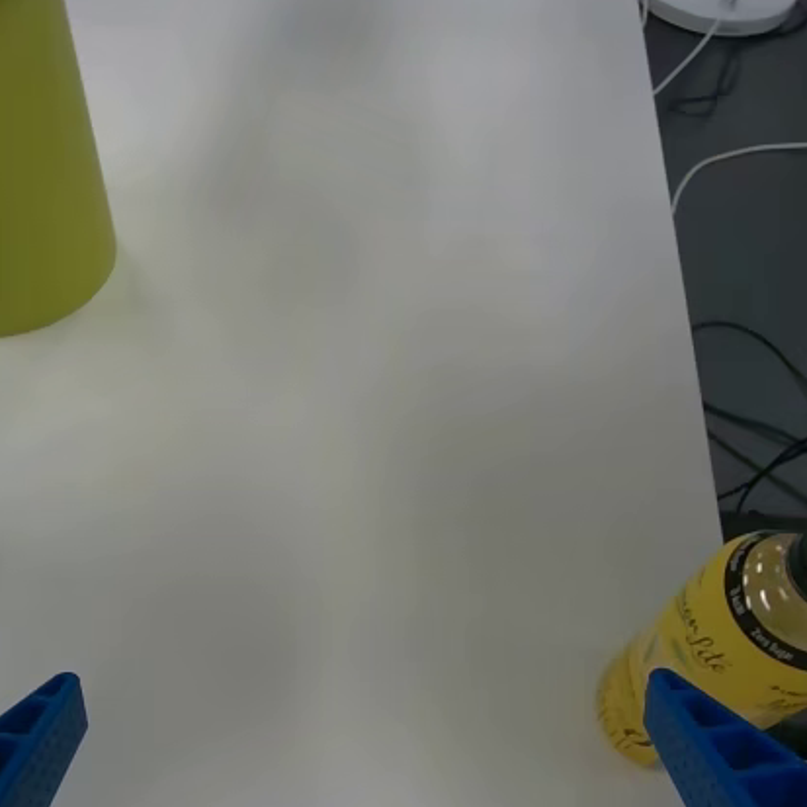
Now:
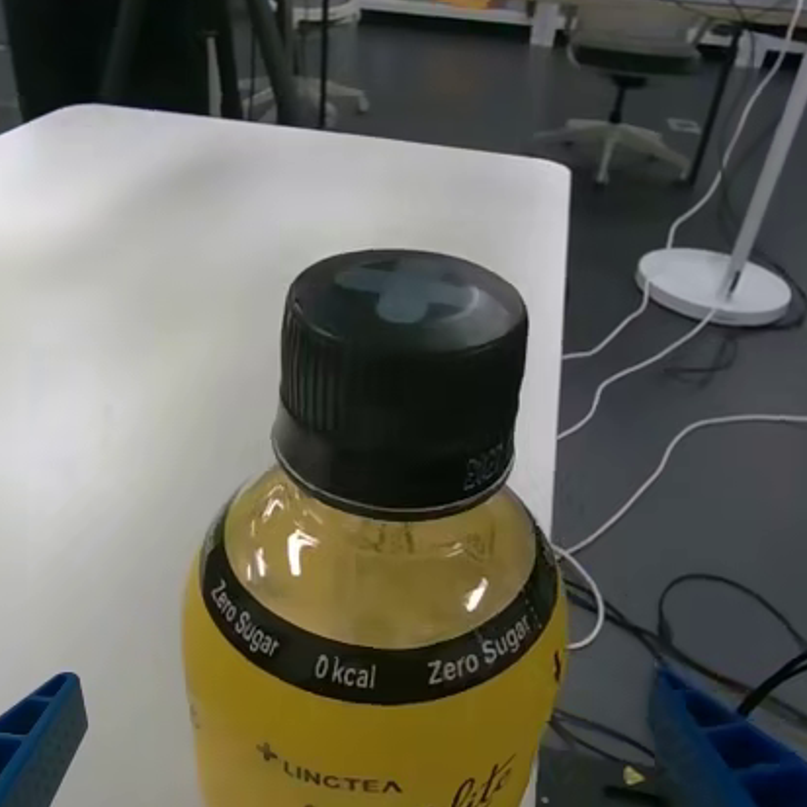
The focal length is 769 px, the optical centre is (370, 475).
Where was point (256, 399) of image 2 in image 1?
[449, 317]
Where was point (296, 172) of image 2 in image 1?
[373, 17]
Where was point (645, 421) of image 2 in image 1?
hidden
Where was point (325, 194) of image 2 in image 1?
[412, 47]
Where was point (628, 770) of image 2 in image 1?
hidden
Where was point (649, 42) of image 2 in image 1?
out of view
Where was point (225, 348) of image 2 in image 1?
[403, 265]
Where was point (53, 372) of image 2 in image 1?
[280, 311]
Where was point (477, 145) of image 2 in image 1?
out of view
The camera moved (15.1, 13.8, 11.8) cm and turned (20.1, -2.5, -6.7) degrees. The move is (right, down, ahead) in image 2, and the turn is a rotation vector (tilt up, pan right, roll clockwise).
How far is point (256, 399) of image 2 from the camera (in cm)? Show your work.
Same point in image 1: (449, 317)
Lens distortion: small
Corrected for the turn = (449, 317) rotated by (-20.1, 2.5, 6.7) degrees = (485, 601)
Parallax in x = 485 - 256 = 229 px
Pixels from centre = 485 - 370 = 115 px
Depth = (focal length * move right - pixels from centre * move ahead) / parallax = (769 * 15.1 - 115 * 11.8) / 229 = (11611.9 - 1357) / 229 = 10254.9 / 229 = 44.8 cm
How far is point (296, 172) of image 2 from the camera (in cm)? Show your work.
Same point in image 1: (373, 17)
Lens distortion: small
Corrected for the turn = (373, 17) rotated by (-20.1, 2.5, 6.7) degrees = (437, 334)
Parallax in y = 334 - 172 = 162 px
Pixels from centre = 334 - 475 = -141 px
Depth = (focal length * move down - pixels from centre * move ahead) / parallax = (769 * 13.8 - (-141) * 11.8) / 162 = (10612.2 - (-1663.8)) / 162 = 12276 / 162 = 75.8 cm
